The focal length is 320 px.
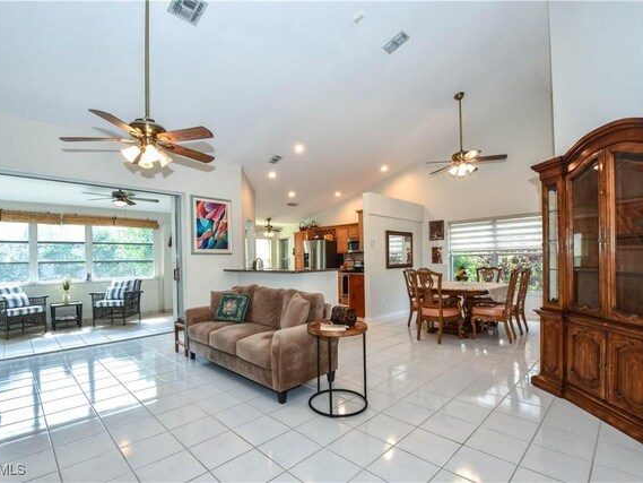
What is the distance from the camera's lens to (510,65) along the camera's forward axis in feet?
16.8

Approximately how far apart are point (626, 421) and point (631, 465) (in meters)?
0.49

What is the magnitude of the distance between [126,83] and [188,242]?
2.51 metres

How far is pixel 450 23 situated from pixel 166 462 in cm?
509

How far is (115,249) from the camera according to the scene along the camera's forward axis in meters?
7.31

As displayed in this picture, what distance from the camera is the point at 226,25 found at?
10.7ft

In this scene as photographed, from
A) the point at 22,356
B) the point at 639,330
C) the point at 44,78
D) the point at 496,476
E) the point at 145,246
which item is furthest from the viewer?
the point at 145,246

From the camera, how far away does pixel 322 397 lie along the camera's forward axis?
2977mm

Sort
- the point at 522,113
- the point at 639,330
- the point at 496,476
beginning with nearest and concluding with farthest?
the point at 496,476
the point at 639,330
the point at 522,113

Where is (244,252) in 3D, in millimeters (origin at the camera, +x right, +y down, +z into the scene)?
(-1529, 225, 6351)

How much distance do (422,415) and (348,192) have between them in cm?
666

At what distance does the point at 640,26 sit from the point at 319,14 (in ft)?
9.06

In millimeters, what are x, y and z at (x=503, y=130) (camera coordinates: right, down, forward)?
(3662, -2237, 6723)

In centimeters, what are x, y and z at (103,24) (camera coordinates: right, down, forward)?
(-203, -202, 293)

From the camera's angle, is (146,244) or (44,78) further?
(146,244)

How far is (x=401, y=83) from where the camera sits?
4843mm

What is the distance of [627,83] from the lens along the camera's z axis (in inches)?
112

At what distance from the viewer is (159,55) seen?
3384 millimetres

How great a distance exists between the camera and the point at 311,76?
167 inches

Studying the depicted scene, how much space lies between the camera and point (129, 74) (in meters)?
3.48

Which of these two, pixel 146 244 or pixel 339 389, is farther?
pixel 146 244

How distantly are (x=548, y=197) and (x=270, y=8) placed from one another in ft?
10.8

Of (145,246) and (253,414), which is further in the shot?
(145,246)
